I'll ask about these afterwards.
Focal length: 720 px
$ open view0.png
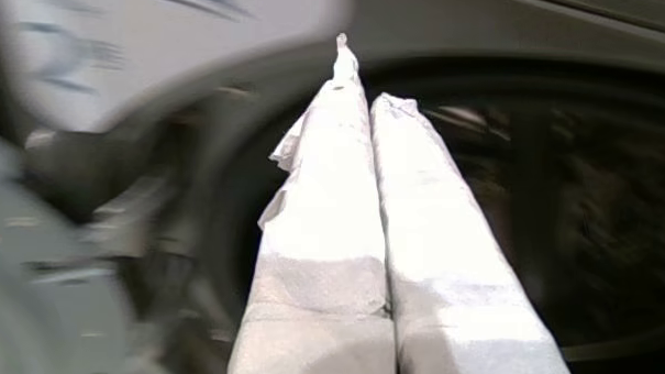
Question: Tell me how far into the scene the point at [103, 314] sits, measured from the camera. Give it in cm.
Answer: 46.6 centimetres

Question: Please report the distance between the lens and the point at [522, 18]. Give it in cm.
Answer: 24.9 centimetres

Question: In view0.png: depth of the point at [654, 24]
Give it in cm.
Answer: 24.0 centimetres

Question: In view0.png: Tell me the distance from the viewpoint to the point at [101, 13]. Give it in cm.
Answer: 29.5 centimetres

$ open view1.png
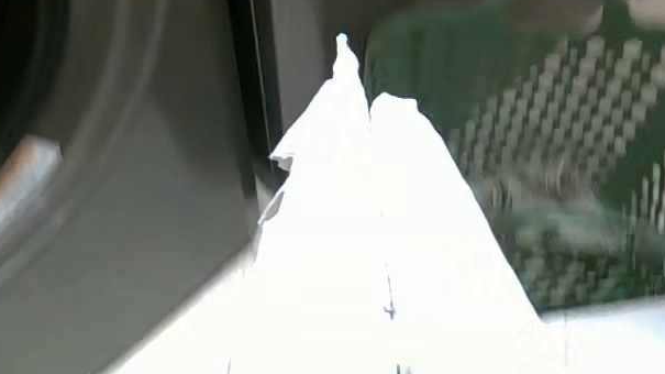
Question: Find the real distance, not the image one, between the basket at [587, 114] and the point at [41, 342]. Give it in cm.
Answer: 68.2 centimetres

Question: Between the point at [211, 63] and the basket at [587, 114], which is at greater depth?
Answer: the basket at [587, 114]

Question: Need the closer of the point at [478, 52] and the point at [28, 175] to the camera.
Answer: the point at [28, 175]

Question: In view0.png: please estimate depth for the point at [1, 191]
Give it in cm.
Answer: 35.2 centimetres

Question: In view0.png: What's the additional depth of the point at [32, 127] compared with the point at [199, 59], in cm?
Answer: 7.1 centimetres

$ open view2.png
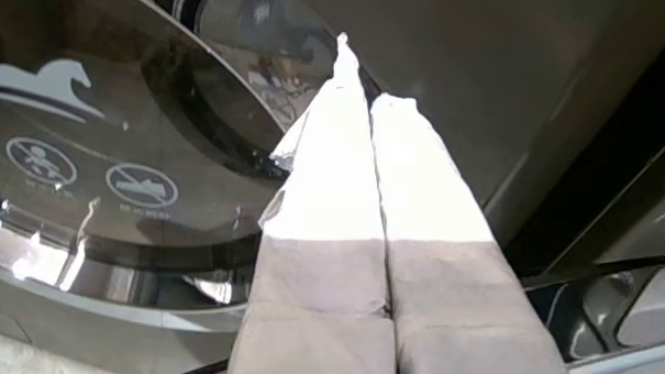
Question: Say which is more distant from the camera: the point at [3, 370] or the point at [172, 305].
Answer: the point at [3, 370]

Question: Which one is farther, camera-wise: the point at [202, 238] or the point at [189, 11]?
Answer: the point at [202, 238]

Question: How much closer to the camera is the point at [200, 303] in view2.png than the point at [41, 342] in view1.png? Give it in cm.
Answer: 12.0 centimetres

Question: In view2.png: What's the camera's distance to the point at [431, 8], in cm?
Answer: 30.3 centimetres

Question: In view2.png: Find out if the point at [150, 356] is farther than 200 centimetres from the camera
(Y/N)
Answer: N

